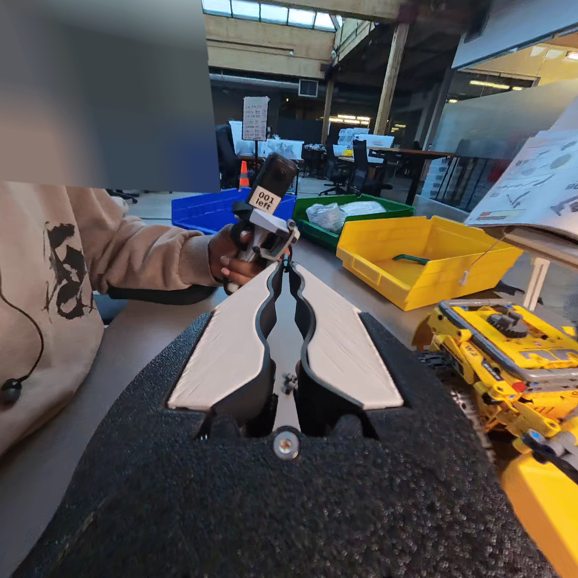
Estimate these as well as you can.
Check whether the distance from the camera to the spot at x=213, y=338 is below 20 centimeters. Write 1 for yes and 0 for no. 1
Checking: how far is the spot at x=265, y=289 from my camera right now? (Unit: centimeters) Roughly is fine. 11 centimeters
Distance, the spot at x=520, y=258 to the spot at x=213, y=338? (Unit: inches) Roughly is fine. 36 inches
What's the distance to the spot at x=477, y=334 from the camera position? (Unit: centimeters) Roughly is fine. 20 centimeters
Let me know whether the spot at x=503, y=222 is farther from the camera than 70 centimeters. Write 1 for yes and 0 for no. 0
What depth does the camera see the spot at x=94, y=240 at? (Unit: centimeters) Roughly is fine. 36 centimeters
